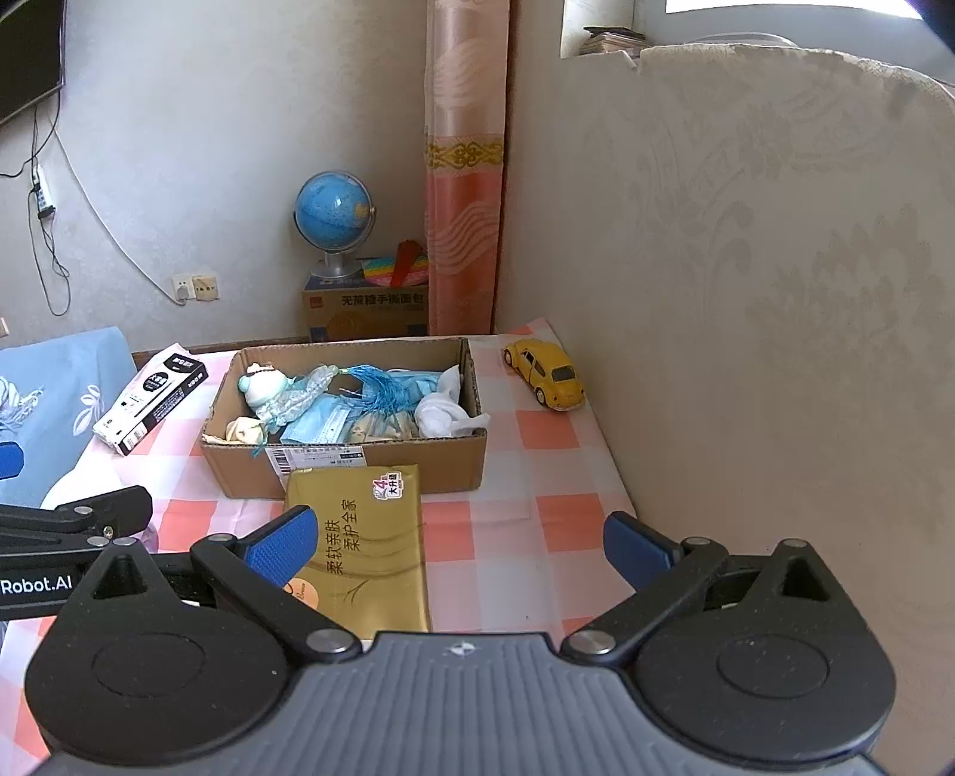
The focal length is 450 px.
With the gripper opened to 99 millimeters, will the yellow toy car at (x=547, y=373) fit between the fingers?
Yes
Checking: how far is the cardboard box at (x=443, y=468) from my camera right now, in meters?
0.340 meters
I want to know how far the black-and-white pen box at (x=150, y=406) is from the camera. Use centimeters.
40.5 centimeters
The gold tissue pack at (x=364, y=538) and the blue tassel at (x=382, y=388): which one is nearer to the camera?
The gold tissue pack
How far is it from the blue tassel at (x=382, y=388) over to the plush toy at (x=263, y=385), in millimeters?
114 millimeters
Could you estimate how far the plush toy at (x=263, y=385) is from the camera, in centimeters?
38.3 centimeters
